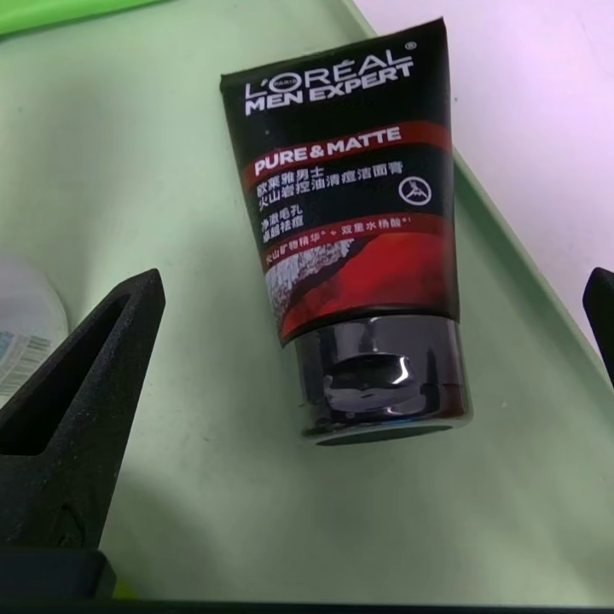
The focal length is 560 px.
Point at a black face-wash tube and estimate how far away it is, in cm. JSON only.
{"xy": [350, 196], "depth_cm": 14.8}
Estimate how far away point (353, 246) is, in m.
0.141
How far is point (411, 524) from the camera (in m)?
0.171
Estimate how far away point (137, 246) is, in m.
0.181
